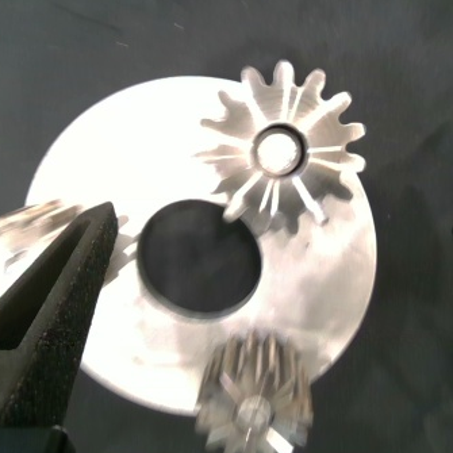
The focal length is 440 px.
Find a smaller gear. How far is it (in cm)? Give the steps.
Position in the image: (256, 392)
Endpoints: (199, 398), (310, 398)
Size in pixels = 310 - 199 = 111 px
Physical size ≈ 4.4 cm
Distance from the camera = focal length × physical size / size in pixels = 440 × 4.4 / 111 = 17.4 cm
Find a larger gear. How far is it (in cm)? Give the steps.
Position in the image: (280, 158)
Endpoints: (247, 67), (317, 222)
Size in pixels = √((317 - 247)² + (222 - 67)²) = 170 px
Physical size ≈ 5.2 cm
Distance from the camera = focal length × physical size / size in pixels = 440 × 5.2 / 170 = 13.5 cm
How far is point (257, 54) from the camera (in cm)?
15.8
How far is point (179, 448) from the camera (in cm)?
20.1
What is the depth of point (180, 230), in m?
0.173
